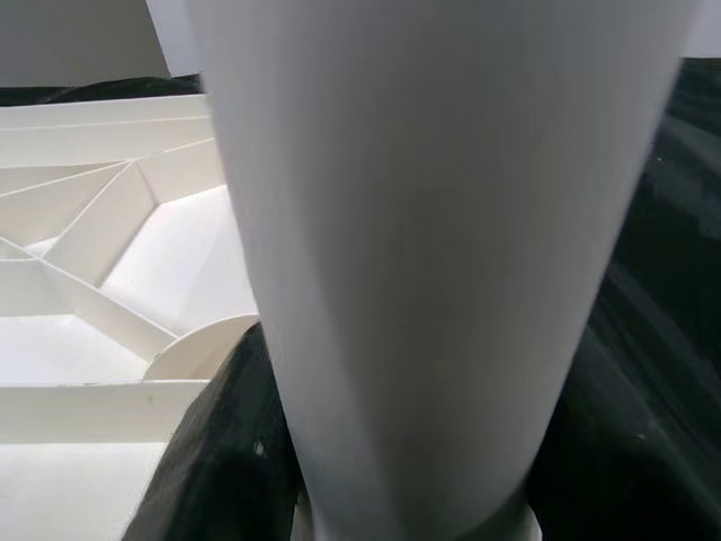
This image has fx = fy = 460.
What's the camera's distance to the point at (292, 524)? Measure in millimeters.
Maybe 64mm.
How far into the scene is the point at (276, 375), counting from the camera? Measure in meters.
It's 0.059m away.
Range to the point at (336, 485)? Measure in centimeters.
The point at (336, 485) sits about 5.9cm away.
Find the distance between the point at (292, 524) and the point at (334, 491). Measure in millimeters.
My estimate is 10mm.
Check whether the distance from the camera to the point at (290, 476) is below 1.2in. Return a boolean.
False
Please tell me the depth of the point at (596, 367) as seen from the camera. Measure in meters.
I'd estimate 0.060m.
